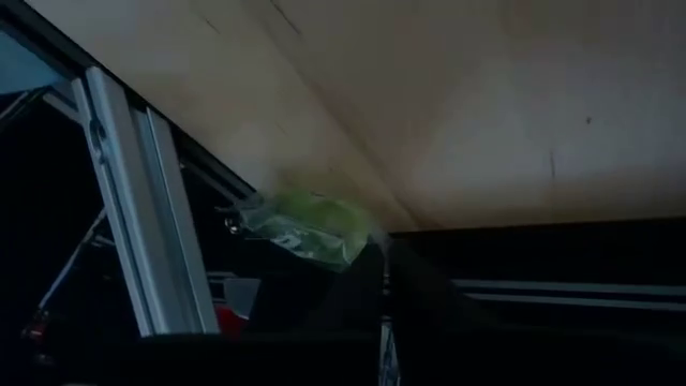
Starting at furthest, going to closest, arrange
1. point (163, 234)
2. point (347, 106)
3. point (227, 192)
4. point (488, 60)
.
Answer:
point (227, 192) > point (163, 234) > point (347, 106) > point (488, 60)

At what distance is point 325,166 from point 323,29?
0.052m

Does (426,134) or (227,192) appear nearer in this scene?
(426,134)

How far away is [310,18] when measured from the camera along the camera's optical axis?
2.81 inches

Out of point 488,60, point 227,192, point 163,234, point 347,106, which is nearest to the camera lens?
point 488,60

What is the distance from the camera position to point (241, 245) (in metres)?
0.156

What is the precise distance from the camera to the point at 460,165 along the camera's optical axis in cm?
10.1

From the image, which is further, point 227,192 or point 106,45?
point 227,192

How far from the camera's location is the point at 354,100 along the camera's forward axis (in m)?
0.089

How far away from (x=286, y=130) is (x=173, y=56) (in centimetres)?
3.5

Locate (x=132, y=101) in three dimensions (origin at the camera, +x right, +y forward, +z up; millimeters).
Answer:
(-67, 108, 29)

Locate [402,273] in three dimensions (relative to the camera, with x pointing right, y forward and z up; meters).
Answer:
(0.013, 0.081, -0.018)

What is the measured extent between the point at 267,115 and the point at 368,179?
39 mm

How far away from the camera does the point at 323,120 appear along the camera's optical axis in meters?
0.099

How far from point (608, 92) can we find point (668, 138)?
2.0 cm

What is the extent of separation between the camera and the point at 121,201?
0.341 feet

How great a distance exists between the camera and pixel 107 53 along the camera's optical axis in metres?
0.095

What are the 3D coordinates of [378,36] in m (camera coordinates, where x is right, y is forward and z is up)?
(0.007, 0.071, 0.032)

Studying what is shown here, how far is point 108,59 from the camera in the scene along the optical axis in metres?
0.097

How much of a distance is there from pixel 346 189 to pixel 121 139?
0.073 m

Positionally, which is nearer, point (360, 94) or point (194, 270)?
point (360, 94)

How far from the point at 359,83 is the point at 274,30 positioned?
0.022 metres

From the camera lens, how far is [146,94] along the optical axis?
108 millimetres
